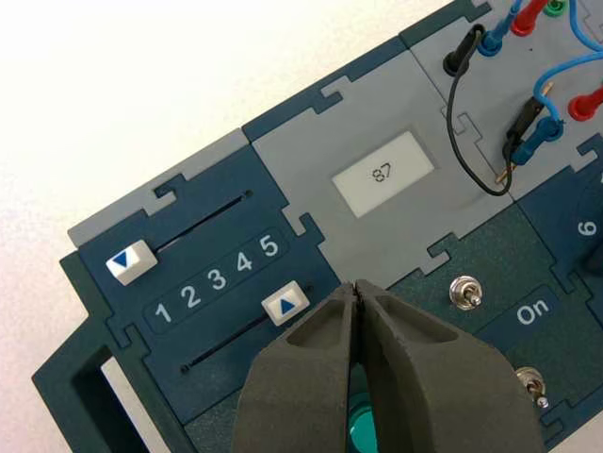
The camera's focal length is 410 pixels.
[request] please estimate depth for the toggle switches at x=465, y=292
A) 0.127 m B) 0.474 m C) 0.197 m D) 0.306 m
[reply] C
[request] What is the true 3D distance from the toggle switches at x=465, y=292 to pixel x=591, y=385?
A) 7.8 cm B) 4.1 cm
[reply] A
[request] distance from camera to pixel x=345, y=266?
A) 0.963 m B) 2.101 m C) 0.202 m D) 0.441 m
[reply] C
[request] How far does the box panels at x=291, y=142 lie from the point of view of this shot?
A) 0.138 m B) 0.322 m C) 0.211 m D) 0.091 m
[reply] C
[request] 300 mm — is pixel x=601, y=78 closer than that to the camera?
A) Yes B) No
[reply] A
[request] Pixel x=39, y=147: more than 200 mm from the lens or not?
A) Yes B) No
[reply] A
